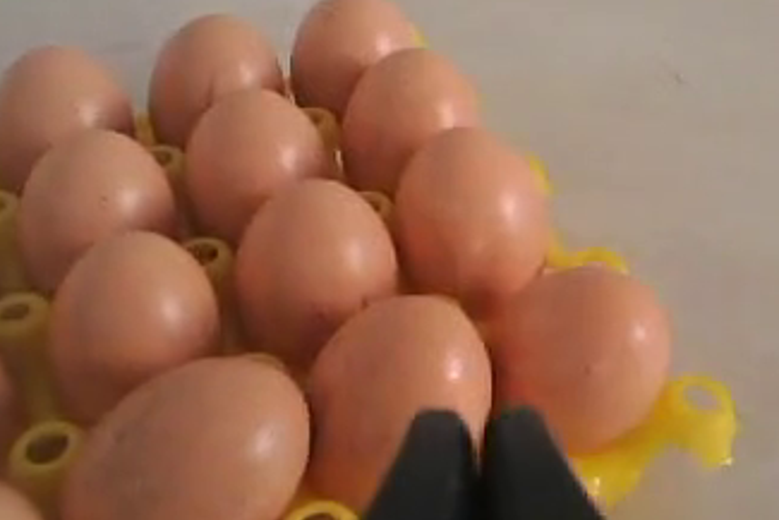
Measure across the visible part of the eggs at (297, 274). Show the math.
True span ≈ 4.1 cm
Opposite edges: (240, 325), (372, 210)
Apparent span = √((372 - 240)² + (325 - 210)²) = 175 px
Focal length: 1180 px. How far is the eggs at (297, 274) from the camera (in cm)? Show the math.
Depth = focal length × true span / apparent span = 1180 × 4.1 / 175 = 27.6 cm
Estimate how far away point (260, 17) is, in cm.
50.5
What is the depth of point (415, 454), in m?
0.10
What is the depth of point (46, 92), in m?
0.34
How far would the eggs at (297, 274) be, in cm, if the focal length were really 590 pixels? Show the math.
Depth = focal length × true span / apparent span = 590 × 4.1 / 175 = 13.8 cm
